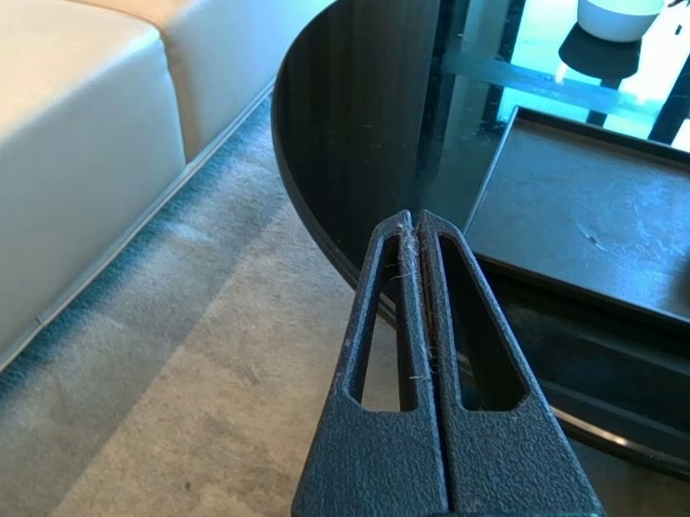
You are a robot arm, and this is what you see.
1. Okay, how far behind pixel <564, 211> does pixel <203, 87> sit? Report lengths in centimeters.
approximately 47.4 cm
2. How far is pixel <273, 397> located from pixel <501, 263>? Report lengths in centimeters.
approximately 53.4 cm
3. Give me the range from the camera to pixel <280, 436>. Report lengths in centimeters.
approximately 86.9 cm
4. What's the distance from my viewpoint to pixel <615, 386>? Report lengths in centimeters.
approximately 42.9 cm
